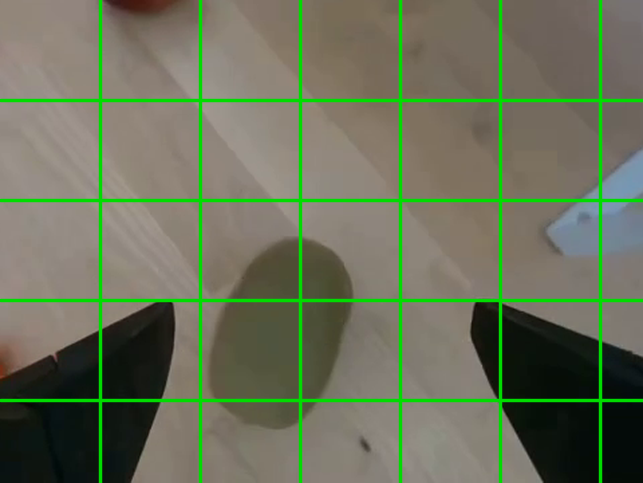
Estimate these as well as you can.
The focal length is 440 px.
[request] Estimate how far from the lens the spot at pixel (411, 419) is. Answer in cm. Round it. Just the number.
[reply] 19
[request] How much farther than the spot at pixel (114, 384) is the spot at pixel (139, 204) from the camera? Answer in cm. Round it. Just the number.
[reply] 12
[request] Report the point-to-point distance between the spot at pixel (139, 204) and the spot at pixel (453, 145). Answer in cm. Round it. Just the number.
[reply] 15
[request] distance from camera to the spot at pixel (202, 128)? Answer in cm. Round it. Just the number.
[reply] 20
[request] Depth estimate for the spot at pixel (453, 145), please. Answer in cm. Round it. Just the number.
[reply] 21
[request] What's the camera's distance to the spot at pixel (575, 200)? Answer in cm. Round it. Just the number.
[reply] 21
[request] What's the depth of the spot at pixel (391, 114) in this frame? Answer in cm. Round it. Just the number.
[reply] 21
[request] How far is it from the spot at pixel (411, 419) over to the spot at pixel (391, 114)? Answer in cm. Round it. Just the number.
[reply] 14
